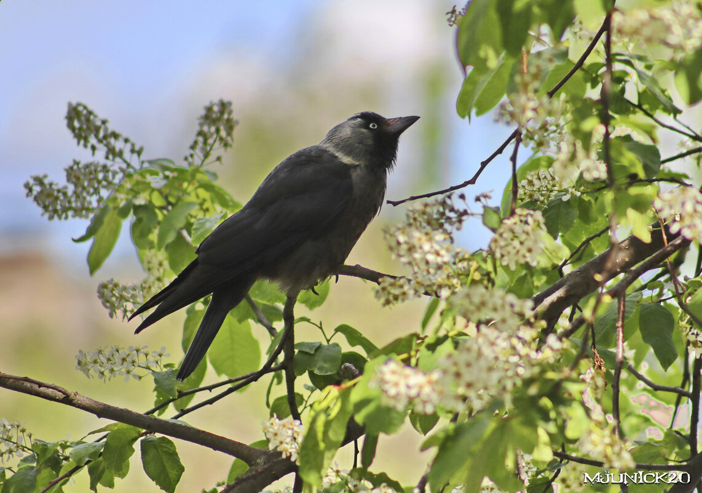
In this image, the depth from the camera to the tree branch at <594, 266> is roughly 81.5 centimeters.
